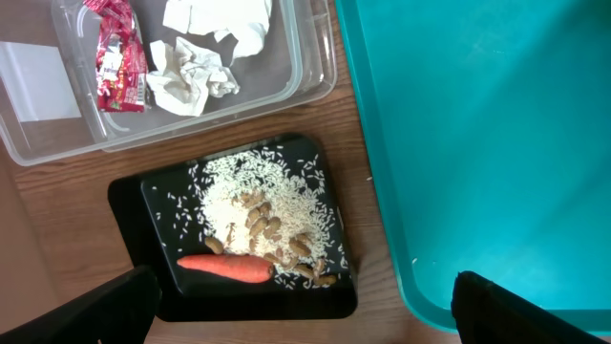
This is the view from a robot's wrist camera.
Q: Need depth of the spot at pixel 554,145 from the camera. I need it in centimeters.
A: 24.2 cm
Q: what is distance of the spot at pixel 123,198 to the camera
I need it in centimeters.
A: 37.6 cm
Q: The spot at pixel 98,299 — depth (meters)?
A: 0.070 m
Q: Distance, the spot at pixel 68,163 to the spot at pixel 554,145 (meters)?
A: 0.569 m
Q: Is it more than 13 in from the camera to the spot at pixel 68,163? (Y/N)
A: Y
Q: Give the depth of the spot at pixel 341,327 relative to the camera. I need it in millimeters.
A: 350 mm
